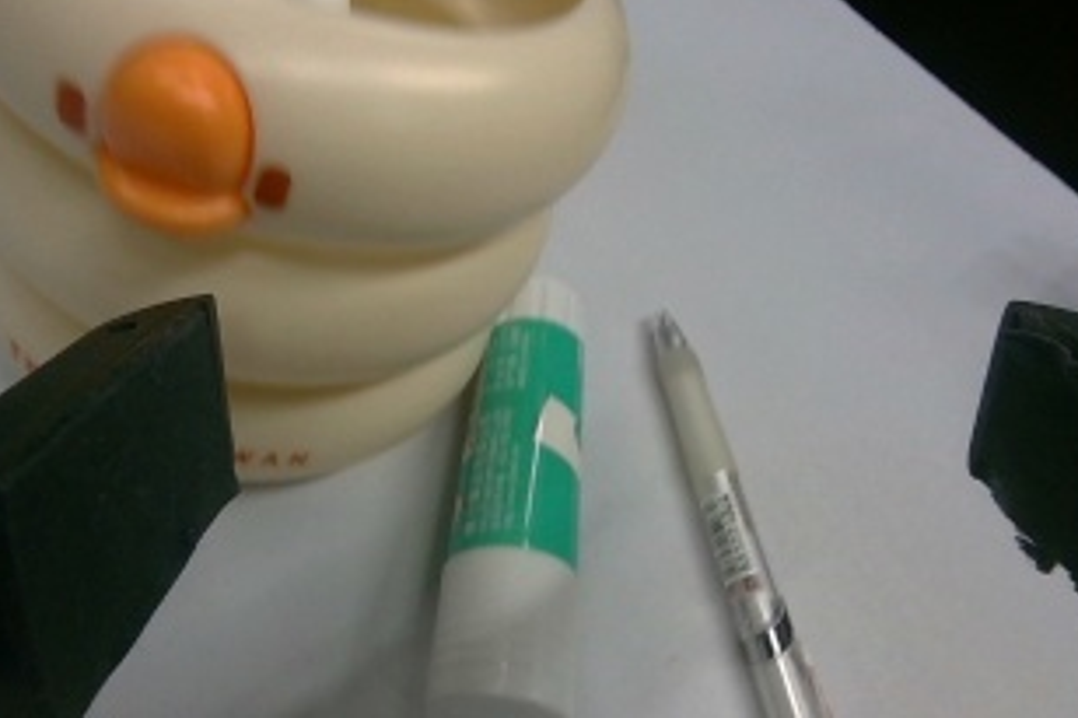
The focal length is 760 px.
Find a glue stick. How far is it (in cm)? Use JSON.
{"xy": [505, 614], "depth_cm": 12.7}
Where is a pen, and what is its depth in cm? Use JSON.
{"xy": [768, 646], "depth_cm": 16.2}
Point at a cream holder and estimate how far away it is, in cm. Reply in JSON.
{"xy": [267, 148], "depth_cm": 8.4}
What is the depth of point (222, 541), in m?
0.140
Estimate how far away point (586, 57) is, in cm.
10.7
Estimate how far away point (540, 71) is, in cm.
10.0
